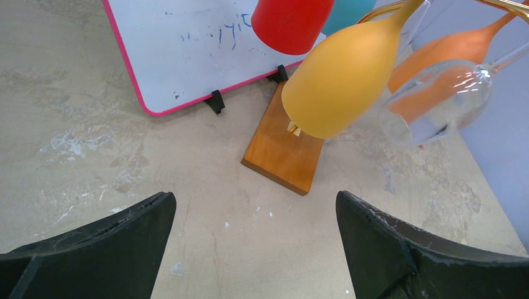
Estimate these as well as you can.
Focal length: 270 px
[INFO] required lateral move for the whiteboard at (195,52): Left.
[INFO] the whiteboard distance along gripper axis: 29.1 centimetres.
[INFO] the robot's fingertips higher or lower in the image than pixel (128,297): Higher.
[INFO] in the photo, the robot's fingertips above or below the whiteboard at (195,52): Below.
